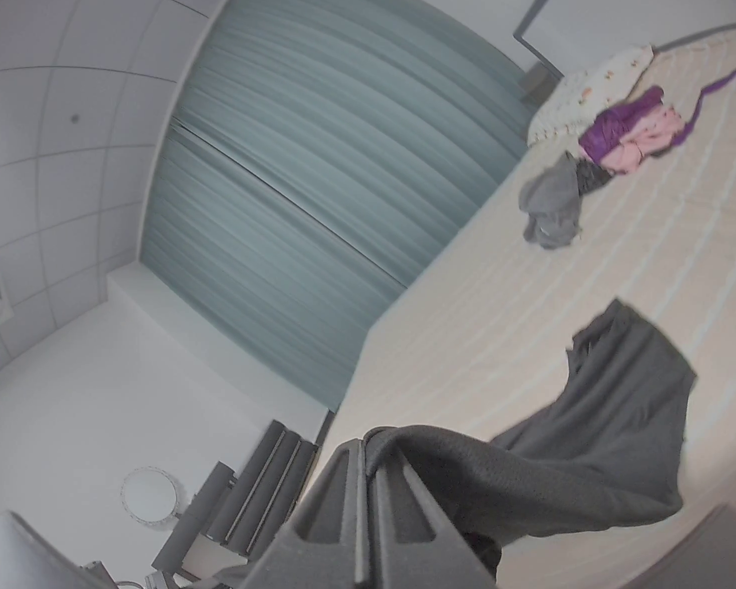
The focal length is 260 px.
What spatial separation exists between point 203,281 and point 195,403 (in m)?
1.24

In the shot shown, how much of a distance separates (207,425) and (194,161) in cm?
244.7

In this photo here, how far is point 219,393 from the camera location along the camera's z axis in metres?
2.29

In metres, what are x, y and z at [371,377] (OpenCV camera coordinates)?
(0.015, 0.359, 1.087)

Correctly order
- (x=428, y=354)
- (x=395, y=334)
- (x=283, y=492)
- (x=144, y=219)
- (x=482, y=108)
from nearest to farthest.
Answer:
1. (x=428, y=354)
2. (x=395, y=334)
3. (x=482, y=108)
4. (x=283, y=492)
5. (x=144, y=219)

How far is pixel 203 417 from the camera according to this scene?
82.80 inches

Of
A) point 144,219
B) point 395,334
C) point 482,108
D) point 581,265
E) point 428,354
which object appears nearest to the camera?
point 581,265

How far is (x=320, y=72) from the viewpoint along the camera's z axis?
4.664 ft

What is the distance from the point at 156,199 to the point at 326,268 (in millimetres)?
1951

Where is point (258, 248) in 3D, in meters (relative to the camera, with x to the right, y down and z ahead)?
(-0.918, -0.393, 2.058)

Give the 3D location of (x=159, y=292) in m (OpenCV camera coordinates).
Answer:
(-2.283, -0.050, 2.339)

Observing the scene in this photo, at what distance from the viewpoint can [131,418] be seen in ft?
5.45

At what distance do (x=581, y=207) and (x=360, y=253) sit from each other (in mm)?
1512

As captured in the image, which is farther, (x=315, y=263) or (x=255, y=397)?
(x=255, y=397)

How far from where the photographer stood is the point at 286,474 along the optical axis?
196.3 cm

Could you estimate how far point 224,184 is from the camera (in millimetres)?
1873

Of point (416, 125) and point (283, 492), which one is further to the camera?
point (283, 492)

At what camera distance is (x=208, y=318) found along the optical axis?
2527 millimetres

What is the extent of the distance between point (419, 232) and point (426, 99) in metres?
0.89

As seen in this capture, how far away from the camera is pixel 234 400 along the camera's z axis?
7.498 ft

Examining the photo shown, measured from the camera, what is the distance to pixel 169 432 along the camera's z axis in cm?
180.2

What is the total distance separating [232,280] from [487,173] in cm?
225.8

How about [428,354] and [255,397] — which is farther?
[255,397]
